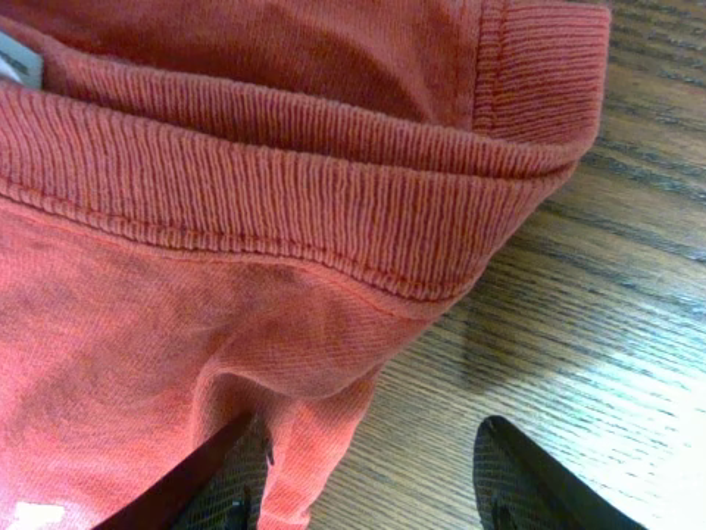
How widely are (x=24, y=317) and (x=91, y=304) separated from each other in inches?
0.84

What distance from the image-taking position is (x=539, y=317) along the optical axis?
0.325 feet

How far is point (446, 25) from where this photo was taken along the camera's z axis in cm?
8.6

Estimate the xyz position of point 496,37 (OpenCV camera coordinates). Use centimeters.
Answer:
(2.6, -4.1, 8.4)

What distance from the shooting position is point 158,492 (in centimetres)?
6.3

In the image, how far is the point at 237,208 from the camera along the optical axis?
0.289 ft

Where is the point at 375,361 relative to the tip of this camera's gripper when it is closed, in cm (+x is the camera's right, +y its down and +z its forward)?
(0.2, -1.5, 0.3)

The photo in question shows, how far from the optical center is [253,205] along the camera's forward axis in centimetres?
8.7

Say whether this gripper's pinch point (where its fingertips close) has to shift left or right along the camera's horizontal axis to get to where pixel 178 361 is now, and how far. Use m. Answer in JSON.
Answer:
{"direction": "left", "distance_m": 0.044}

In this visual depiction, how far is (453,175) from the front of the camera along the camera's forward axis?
0.080 m

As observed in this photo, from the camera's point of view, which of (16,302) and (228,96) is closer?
(228,96)

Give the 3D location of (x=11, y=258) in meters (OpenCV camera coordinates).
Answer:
(-0.078, -0.002, 0.110)

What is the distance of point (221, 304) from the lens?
103 millimetres

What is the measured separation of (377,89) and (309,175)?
2.3 centimetres

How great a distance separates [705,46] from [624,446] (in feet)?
0.260

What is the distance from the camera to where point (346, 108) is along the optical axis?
3.26 inches

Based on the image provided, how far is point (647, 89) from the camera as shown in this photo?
8.2 centimetres

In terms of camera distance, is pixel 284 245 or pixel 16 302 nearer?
pixel 284 245

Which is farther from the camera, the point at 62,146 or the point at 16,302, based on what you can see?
the point at 16,302

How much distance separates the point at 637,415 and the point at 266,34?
0.108 meters

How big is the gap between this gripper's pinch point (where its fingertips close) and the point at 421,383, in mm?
23

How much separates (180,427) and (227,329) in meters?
0.034

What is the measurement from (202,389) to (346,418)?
0.034 m

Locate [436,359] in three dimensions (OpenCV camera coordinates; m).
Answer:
(0.019, 0.022, 0.110)

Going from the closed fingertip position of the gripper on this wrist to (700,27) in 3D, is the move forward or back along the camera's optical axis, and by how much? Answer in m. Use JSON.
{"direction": "back", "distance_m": 0.017}
